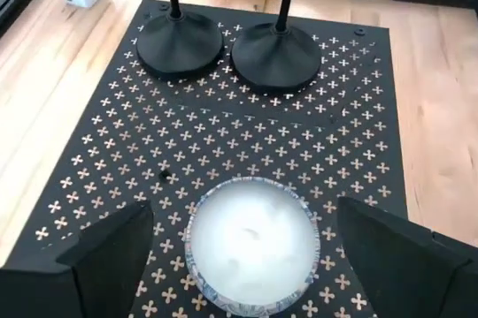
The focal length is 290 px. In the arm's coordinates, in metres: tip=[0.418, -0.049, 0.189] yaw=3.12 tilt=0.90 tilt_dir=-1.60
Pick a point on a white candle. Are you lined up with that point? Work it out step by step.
White candle: pixel (250, 243)
Where the gripper would land if lowered vertically: (243, 235)
Gap right in the picture ≈ 0.003 m
Gap up in the picture ≈ -0.003 m
Picture right, in the arm's axes = (cos(yaw), sin(yaw)) = (cos(3.12), sin(3.12)) = (-1.000, 0.022)
Picture up, in the arm's axes = (-sin(yaw), cos(yaw)) = (-0.022, -1.000)
Move = gap right × picture right + gap up × picture up = 0.003 × (-1.000, 0.022) + (-0.003) × (-0.022, -1.000) = (-0.003, 0.003) m
Target = tip + move = (0.418, -0.049) + (-0.003, 0.003) = (0.415, -0.046) m
Distance to move = √((-0.003)² + 0.003²) = 0.004 m
Lined up (within 0.02 m)? 0.004 < 0.02, so yes
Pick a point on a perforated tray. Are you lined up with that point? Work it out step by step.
Perforated tray: pixel (113, 132)
Where the gripper would land if lowered vertically: (243, 235)
Gap right in the picture ≈ -0.083 m
Gap up in the picture ≈ 0.077 m
Picture right, in the arm's axes = (cos(yaw), sin(yaw)) = (cos(3.12), sin(3.12)) = (-1.000, 0.022)
Picture up, in the arm's axes = (-sin(yaw), cos(yaw)) = (-0.022, -1.000)
Move = gap right × picture right + gap up × picture up = -0.083 × (-1.000, 0.022) + 0.077 × (-0.022, -1.000) = (0.081, -0.079) m
Target = tip + move = (0.418, -0.049) + (0.081, -0.079) = (0.499, -0.128) m
Distance to move = √(0.081² + (-0.079)²) = 0.113 m
Lined up (within 0.02 m)? 0.113 ≥ 0.02, so no
